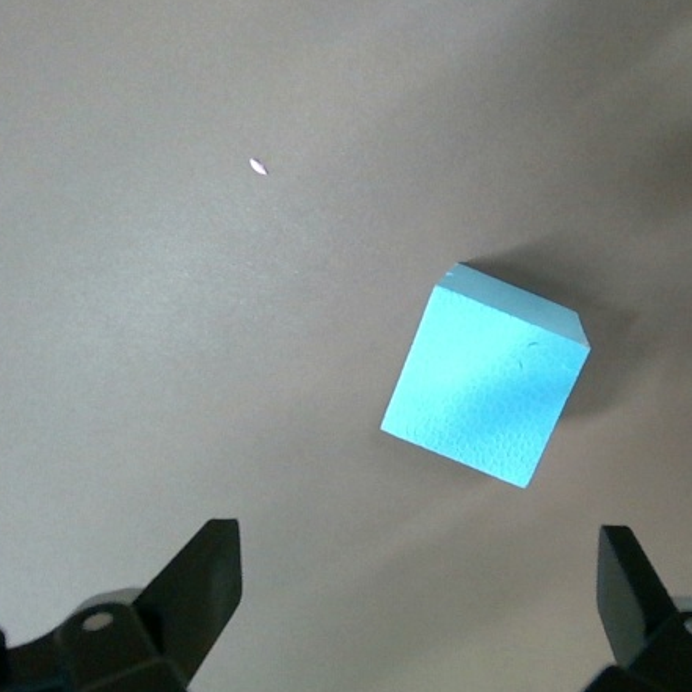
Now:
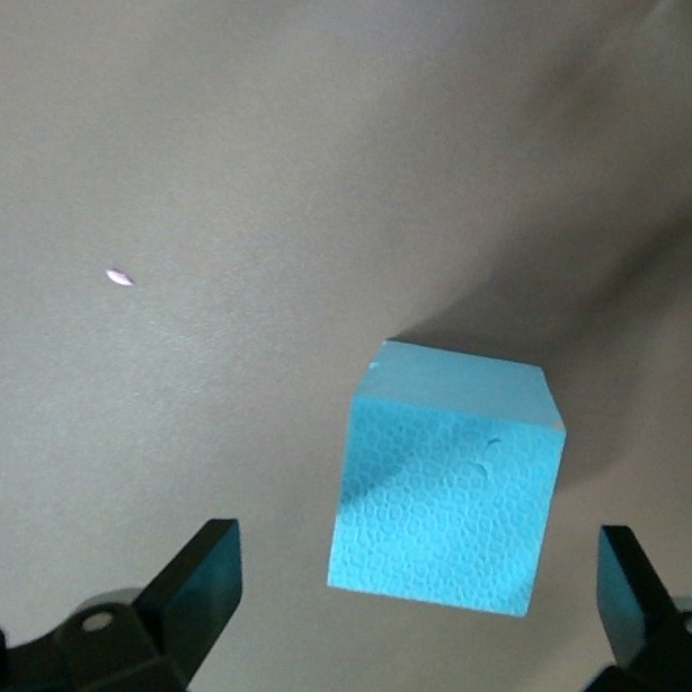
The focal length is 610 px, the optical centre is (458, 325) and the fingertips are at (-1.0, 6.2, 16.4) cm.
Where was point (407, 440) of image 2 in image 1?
[468, 328]
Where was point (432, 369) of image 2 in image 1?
[492, 288]
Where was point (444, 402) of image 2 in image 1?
[501, 307]
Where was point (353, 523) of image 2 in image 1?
[412, 383]
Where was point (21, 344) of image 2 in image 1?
[168, 204]
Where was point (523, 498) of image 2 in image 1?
[546, 392]
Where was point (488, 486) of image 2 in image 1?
[521, 377]
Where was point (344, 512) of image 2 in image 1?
[407, 373]
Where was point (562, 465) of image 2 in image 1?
[580, 381]
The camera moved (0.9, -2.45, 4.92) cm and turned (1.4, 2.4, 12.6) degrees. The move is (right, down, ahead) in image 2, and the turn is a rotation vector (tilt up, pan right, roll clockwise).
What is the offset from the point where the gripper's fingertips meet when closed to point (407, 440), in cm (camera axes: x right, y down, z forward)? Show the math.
Same point in image 1: (468, 328)
Lens distortion: small
Corrected for the turn = (468, 328) rotated by (-1.4, -2.4, -12.6) degrees = (445, 343)
Parallax in y = 343 - 440 = -97 px
Pixels from centre = 343 - 325 = 18 px
Depth = (focal length × move down - pixels from centre × move ahead) / parallax = (610 × (-2.45) - 18 × 4.92) / (-97) = (-1494.5 - 88.56) / (-97) = -1583.06 / (-97) = 16.3 cm
Right of the camera = (x - centre x) × depth / focal length = (407 - 458) × 16.3 / 610 = -1.4 cm
Down from the camera = (y - centre y) × depth / focal length = (440 - 325) × 16.3 / 610 = 3.1 cm
From the fingertips = (right, down, depth) - fingertips = (-1.4, 3.1, 16.3) - (-1.0, 6.2, 16.4) = (-0.4, -3.1, -0.1) cm
Between the fingers? no
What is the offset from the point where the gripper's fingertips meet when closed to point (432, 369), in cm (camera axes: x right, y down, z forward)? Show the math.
Same point in image 1: (492, 288)
Lens distortion: small
Corrected for the turn = (492, 288) rotated by (-1.4, -2.4, -12.6) degrees = (459, 299)
Parallax in y = 299 - 369 = -70 px
Pixels from centre = 299 - 325 = -26 px
Depth = (focal length × move down - pixels from centre × move ahead) / parallax = (610 × (-2.45) - (-26) × 4.92) / (-70) = (-1494.5 - (-127.92)) / (-70) = -1366.58 / (-70) = 19.5 cm
Right of the camera = (x - centre x) × depth / focal length = (432 - 458) × 19.5 / 610 = -0.8 cm
Down from the camera = (y - centre y) × depth / focal length = (369 - 325) × 19.5 / 610 = 1.4 cm
From the fingertips = (right, down, depth) - fingertips = (-0.8, 1.4, 19.5) - (-1.0, 6.2, 16.4) = (0.2, -4.8, 3.1) cm
Between the fingers? no
